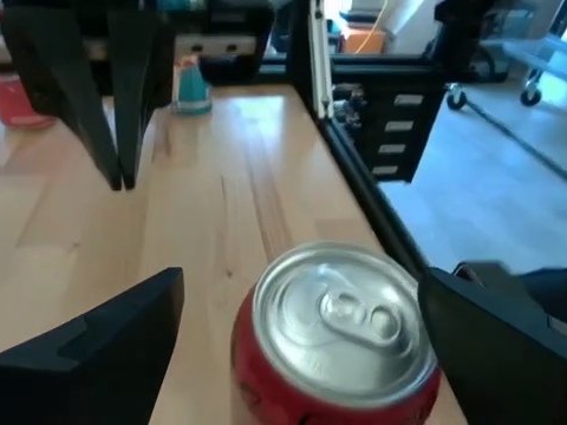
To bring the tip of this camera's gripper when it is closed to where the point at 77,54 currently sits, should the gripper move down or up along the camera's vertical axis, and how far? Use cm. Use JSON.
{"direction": "up", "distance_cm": 8.8}

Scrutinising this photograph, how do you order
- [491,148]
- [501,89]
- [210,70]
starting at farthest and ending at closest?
[501,89] → [491,148] → [210,70]

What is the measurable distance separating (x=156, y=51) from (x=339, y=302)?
0.463 feet

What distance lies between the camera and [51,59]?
0.155 m

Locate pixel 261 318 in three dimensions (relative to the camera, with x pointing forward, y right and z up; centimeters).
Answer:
(11.2, -0.7, -3.1)

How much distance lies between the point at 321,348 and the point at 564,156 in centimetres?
261.5

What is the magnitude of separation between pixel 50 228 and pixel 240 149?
20.2 cm

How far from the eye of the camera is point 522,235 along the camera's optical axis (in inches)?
64.82

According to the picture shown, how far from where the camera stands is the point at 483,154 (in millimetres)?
2178

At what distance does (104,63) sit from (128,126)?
4.2 centimetres

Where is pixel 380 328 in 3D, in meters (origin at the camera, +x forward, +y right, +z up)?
(0.111, 0.028, -0.034)

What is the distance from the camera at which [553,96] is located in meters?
2.744

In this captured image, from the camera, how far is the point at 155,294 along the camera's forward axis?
84 millimetres

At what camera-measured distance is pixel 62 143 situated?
39.4 centimetres

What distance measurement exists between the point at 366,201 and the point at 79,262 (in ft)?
0.812

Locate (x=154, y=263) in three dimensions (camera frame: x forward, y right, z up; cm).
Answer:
(27.9, -9.7, -3.8)

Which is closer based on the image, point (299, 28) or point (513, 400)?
point (513, 400)

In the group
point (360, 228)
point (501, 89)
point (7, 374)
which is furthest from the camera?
point (501, 89)

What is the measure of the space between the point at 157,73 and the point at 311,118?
325 mm

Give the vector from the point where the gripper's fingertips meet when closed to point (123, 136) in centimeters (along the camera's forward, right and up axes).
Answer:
(4.8, -7.2, 5.3)

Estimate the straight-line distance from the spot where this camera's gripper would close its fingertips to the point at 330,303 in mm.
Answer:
13

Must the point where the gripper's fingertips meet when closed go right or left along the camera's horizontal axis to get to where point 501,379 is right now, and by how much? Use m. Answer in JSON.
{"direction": "right", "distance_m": 0.038}

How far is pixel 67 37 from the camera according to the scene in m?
0.158

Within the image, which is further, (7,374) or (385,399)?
(385,399)

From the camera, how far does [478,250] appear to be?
1.548 metres

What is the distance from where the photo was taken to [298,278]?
0.400ft

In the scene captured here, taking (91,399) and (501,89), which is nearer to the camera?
(91,399)
